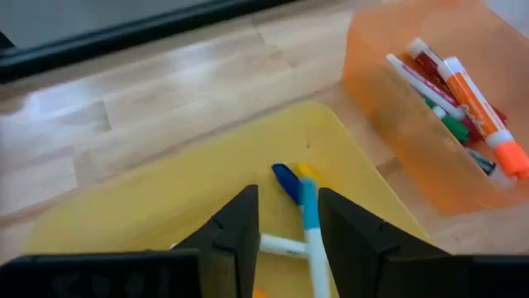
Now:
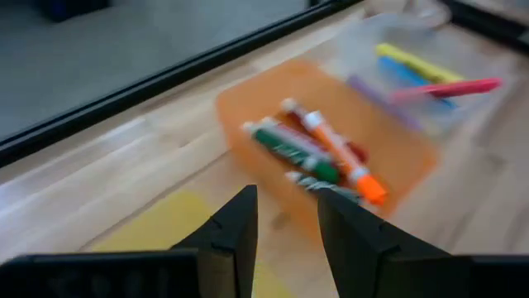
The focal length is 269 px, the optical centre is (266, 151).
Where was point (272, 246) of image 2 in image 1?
[376, 189]
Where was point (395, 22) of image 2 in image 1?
out of view
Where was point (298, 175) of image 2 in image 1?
hidden
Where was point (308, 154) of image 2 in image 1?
[436, 104]
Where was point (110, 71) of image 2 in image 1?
out of view
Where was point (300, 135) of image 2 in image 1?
[429, 81]
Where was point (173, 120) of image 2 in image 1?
[284, 39]
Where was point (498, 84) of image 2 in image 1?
out of view
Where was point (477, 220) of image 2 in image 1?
out of view
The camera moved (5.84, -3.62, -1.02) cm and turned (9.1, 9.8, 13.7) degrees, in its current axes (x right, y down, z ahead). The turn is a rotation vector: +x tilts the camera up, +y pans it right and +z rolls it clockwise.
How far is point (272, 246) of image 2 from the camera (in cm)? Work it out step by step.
Same point in image 1: (376, 189)
Lens distortion: small
Corrected for the turn = (376, 189) rotated by (-9.1, -9.8, -13.7) degrees = (338, 209)
Disparity in x = 338 - 272 = 66 px
Pixels from centre = 338 - 266 = 72 px
Depth = (focal length * move right - pixels from centre * move ahead) / disparity = (269 * 5.84 - 72 * (-1.02)) / 66 = (1570.96 - (-73.44)) / 66 = 1644.4 / 66 = 24.9 cm
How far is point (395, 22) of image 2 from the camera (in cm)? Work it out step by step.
Same point in image 1: out of view, so can't triangulate
Depth ≈ 40.6 cm
